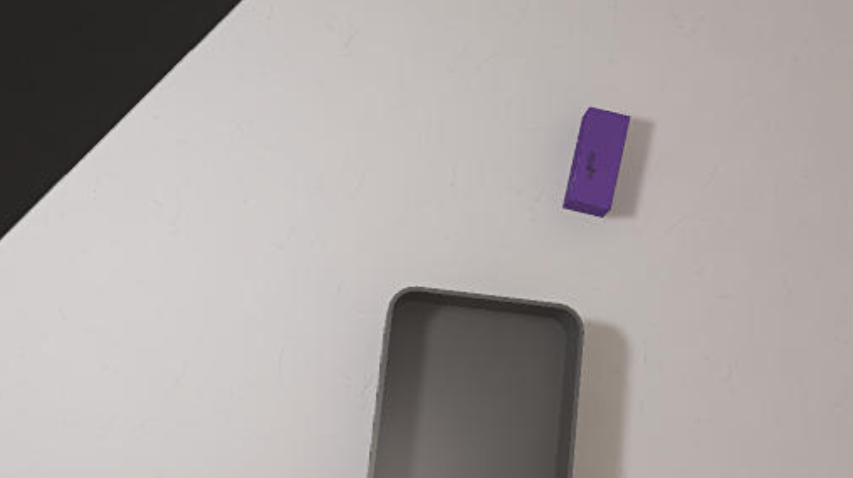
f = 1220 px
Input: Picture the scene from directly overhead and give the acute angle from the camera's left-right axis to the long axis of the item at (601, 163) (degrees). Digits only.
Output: 77
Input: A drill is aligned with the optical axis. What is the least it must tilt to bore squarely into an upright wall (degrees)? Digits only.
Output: 78
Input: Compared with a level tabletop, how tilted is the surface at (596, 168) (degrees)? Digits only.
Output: 0
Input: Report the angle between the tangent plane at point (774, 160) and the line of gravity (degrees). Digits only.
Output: 90
